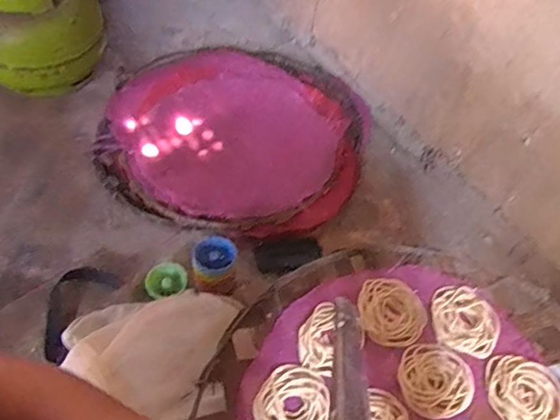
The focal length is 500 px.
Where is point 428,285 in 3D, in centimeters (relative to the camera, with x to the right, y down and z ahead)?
(16.1, 8.2, 54.6)

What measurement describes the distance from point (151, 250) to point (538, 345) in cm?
58.2

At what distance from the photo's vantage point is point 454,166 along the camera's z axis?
91.7cm

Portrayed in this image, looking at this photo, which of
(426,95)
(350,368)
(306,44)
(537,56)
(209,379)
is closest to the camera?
(350,368)

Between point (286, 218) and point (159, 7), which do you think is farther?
point (159, 7)

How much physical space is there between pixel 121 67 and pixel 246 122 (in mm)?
355

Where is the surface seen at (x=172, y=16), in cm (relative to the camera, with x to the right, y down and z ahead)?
(-26.2, -47.2, 123.4)

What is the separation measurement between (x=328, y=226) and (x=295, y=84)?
0.335 metres

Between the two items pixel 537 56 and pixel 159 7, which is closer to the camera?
pixel 537 56

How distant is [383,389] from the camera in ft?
1.530

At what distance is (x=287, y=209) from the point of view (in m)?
0.865

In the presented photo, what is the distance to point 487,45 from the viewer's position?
2.557ft

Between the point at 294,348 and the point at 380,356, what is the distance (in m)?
0.087

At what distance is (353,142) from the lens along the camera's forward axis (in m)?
0.988

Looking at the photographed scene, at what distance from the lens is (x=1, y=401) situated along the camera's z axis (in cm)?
33.0

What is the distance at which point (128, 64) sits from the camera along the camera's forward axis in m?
1.164

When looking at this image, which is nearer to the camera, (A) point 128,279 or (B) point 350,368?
(B) point 350,368

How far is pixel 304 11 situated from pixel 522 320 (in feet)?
2.804

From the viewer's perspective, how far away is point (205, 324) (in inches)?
24.07

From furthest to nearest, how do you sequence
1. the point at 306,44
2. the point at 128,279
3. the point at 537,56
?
the point at 306,44 > the point at 128,279 > the point at 537,56

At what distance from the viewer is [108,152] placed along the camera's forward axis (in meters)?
0.918

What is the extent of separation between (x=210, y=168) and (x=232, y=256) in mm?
227

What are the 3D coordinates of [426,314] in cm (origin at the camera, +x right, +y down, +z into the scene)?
(15.2, 10.9, 52.5)
